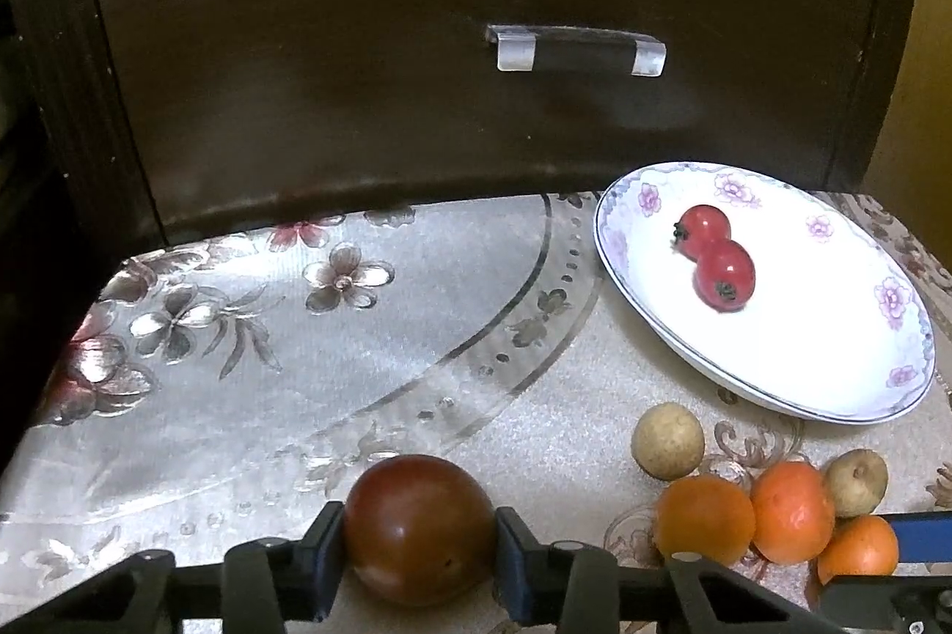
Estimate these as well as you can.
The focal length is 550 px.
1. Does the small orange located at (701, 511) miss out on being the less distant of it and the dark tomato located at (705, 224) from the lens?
no
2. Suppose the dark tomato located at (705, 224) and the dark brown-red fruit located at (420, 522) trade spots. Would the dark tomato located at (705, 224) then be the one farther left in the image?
yes
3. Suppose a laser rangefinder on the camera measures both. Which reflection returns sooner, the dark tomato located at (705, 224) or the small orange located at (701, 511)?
the small orange
